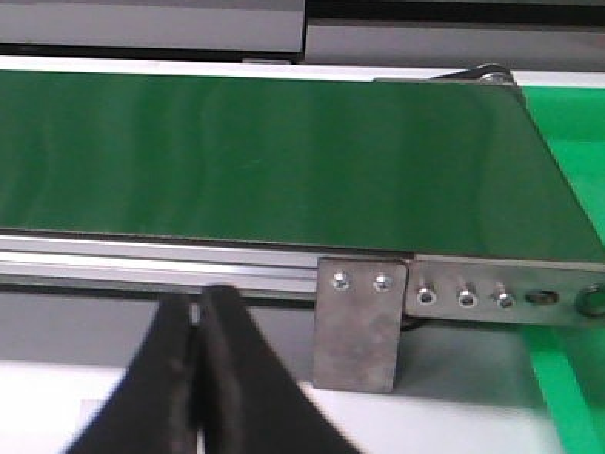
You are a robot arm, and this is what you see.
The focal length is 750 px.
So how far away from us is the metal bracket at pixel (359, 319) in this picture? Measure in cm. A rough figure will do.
30 cm
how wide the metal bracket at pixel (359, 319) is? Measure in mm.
33 mm
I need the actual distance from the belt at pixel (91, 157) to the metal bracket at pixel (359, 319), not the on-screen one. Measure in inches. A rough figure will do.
6 in
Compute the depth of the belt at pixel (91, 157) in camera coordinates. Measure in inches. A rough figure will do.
14 in
